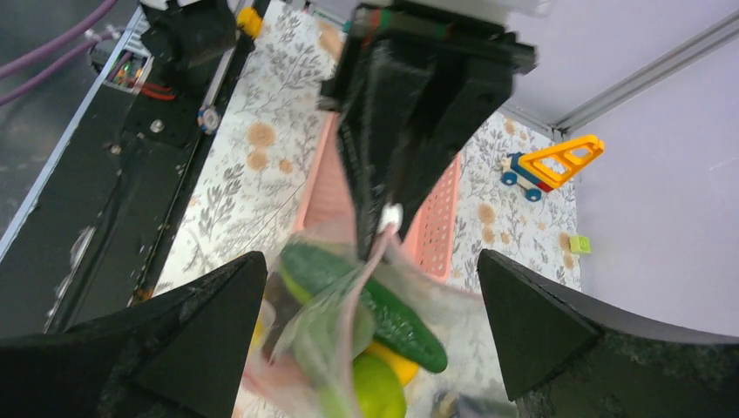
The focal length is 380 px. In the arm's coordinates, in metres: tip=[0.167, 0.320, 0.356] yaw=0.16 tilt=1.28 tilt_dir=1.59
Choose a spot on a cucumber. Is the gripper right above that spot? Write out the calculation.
Cucumber: pixel (393, 326)
Going straight down, the gripper lands at: (246, 325)
Error right in the image ~ 0.069 m
Error up in the image ~ -0.015 m
Image right, in the arm's axes = (cos(yaw), sin(yaw)) = (cos(0.16), sin(0.16)) = (0.987, 0.159)
Image up, in the arm's axes = (-sin(yaw), cos(yaw)) = (-0.159, 0.987)
Move = error right * image right + error up * image up = 0.069 * (0.987, 0.159) + (-0.015) * (-0.159, 0.987) = (0.070, -0.004) m
Goal = tip + move = (0.167, 0.320) + (0.070, -0.004) = (0.237, 0.316) m
Length of the move = sqrt(0.070**2 + (-0.004)**2) = 0.070 m
Lined up (within 0.02 m)? 0.070 >= 0.02, so no
